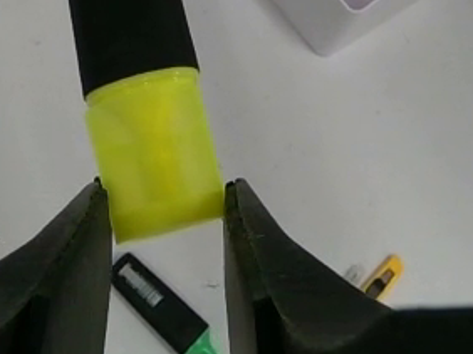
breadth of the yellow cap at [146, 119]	2.5 centimeters
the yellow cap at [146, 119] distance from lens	14.2 centimeters
